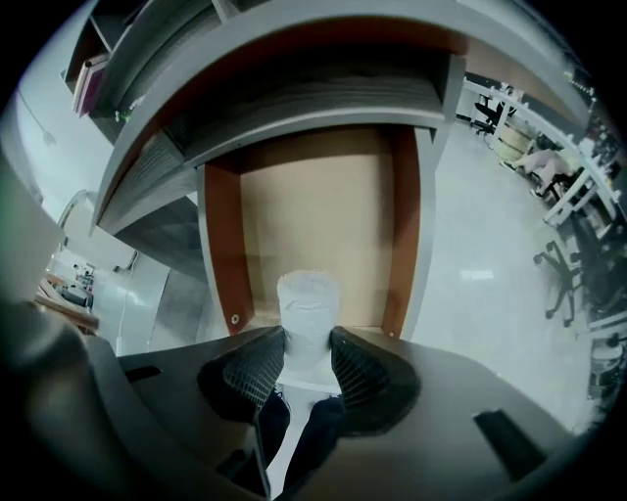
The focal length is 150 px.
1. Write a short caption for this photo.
A gripper holds a white object over an open, empty drawer in a room with office chairs.
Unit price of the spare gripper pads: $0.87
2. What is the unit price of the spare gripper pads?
$0.87
3. Is the point at (220,245) more distant from the camera than 13 inches?
Nope.
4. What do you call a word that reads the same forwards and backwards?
A palindrome
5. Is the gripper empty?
No, it's holding something white.
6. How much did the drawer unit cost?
The photo can't tell us that.
7. Find the distance between the point at (306,299) and the camera. No need to be exact. Write numbers in words.
Four inches.
